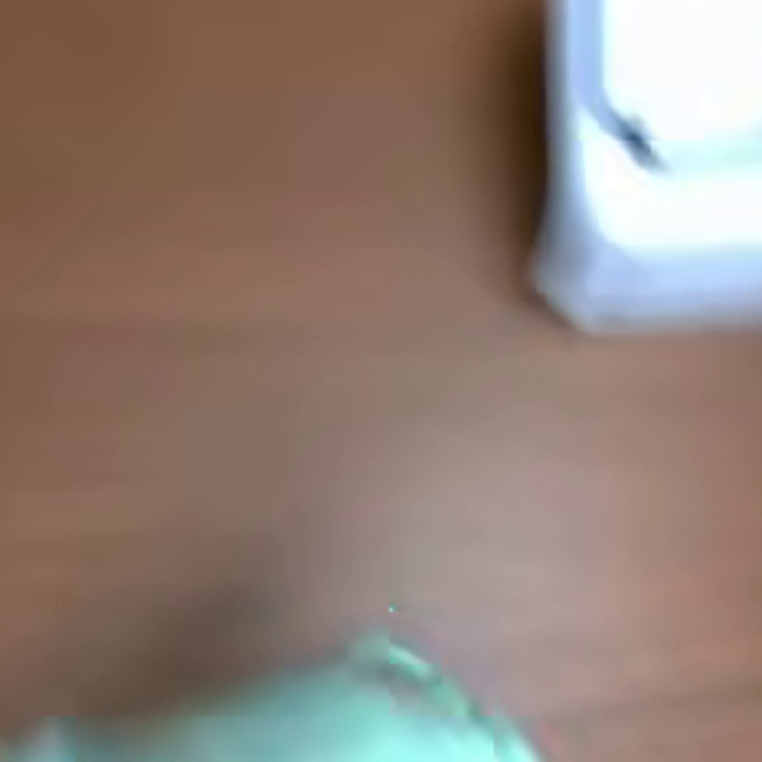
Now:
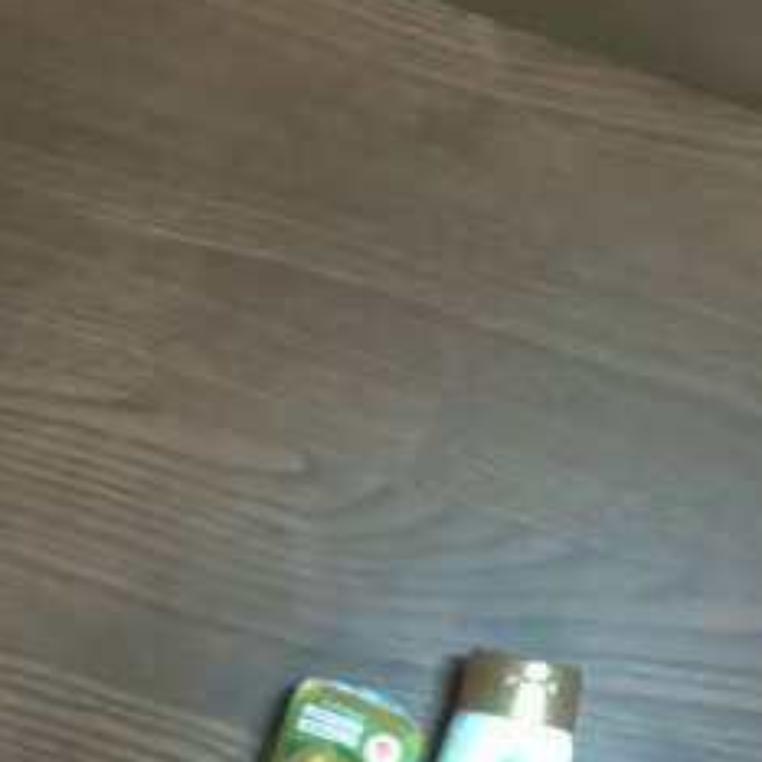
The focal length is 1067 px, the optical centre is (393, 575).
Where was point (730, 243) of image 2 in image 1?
[175, 84]
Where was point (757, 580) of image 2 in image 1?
[330, 558]
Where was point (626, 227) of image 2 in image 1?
[17, 111]
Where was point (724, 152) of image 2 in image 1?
out of view
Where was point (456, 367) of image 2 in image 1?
out of view
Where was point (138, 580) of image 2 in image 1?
out of view
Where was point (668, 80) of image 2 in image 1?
out of view
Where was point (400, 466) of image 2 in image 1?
out of view
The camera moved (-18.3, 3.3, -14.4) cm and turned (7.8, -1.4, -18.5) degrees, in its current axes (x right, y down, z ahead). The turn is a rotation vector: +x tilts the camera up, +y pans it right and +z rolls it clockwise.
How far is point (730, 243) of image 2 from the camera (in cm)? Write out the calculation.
Match in image 1: (175, 84)
Lens distortion: small
Without the rotation = (175, 84) rotated by (-7.8, 1.4, 18.5) degrees = (347, 213)
Parallax in x = 347 - 730 = -383 px
Pixels from centre = 347 - 393 = -46 px
Depth = (focal length * move right - pixels from centre * move ahead) / parallax = (1067 * (-18.3) - (-46) * (-14.4)) / (-383) = (-19526.1 - 662.4) / (-383) = -20188.5 / (-383) = 52.7 cm
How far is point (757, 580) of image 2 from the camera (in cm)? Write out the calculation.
Match in image 1: (330, 558)
Lens distortion: small
Without the rotation = (330, 558) rotated by (-7.8, 1.4, 18.5) degrees = (341, 686)
Parallax in x = 341 - 757 = -416 px
Pixels from centre = 341 - 393 = -52 px
Depth = (focal length * move right - pixels from centre * move ahead) / parallax = (1067 * (-18.3) - (-52) * (-14.4)) / (-416) = (-19526.1 - 748.8) / (-416) = -20274.9 / (-416) = 48.7 cm
